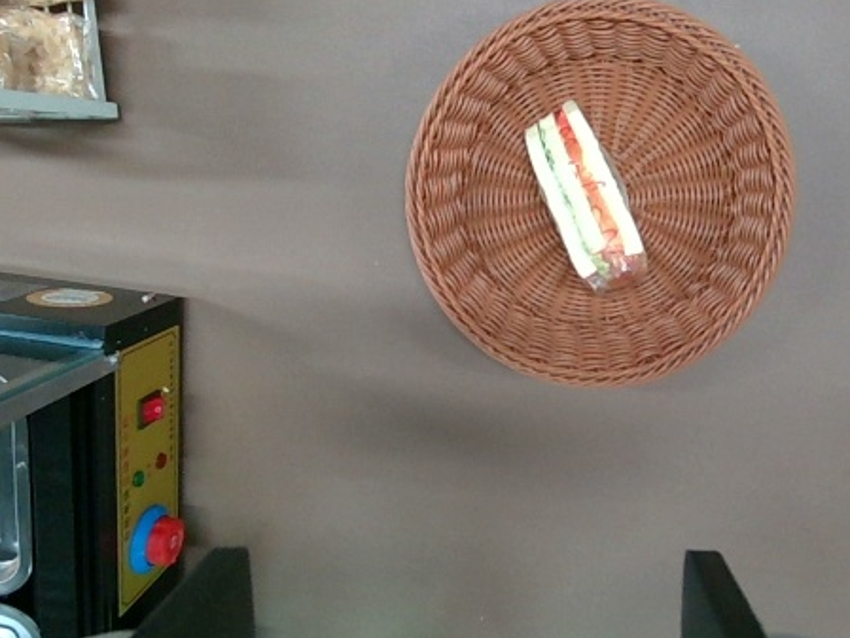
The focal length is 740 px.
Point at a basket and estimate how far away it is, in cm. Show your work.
Position in the image: (684, 116)
Opposite edges: (407, 191), (794, 191)
Apparent size = 794 - 407 = 387 px
True size ≈ 29.0 cm
Distance from the camera = focal length * true size / apparent size = 740 * 29.0 / 387 = 55.5 cm
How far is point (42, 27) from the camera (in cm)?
57.0
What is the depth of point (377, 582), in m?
0.710
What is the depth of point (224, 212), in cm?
63.2
